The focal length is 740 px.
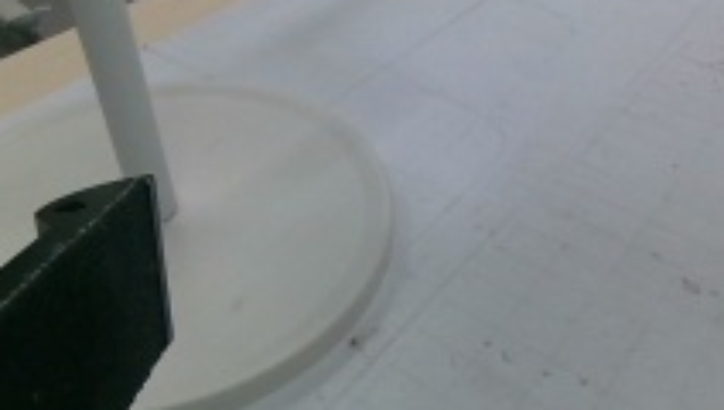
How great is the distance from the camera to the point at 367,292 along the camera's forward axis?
308 millimetres

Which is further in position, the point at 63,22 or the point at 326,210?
the point at 63,22

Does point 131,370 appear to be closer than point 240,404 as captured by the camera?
Yes

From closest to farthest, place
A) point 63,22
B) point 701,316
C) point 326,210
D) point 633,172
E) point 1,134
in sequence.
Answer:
point 701,316 → point 326,210 → point 633,172 → point 1,134 → point 63,22

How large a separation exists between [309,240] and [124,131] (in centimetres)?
8.8

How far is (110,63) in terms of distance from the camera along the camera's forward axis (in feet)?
0.93

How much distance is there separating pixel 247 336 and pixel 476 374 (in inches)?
3.48

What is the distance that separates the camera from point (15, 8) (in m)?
1.71

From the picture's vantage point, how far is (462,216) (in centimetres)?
34.9

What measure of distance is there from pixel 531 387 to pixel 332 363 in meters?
0.08

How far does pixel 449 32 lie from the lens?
47.8cm

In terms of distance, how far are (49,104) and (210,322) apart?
20.6 cm

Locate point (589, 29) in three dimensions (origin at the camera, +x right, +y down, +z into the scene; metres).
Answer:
(0.152, -0.117, 0.480)

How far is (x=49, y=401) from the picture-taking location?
7.2cm

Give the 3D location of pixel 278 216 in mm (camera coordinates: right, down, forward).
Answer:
(-37, 5, 337)

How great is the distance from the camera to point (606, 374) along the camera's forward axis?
0.928ft

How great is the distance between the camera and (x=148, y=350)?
0.290 ft

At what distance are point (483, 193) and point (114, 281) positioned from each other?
0.29 m

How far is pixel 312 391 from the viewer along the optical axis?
282mm

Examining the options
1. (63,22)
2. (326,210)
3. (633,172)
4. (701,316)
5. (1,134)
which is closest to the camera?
(701,316)

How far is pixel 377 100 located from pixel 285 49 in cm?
7.9

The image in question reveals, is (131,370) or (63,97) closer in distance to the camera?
(131,370)

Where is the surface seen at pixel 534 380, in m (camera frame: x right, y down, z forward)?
(0.066, 0.067, 0.281)
